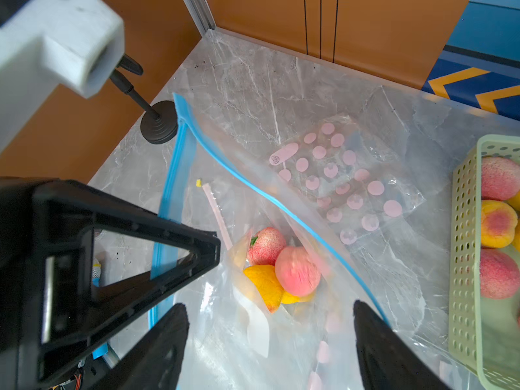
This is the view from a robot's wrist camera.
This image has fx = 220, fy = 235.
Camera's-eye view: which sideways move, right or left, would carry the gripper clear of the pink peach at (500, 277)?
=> left
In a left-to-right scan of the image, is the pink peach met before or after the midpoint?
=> after
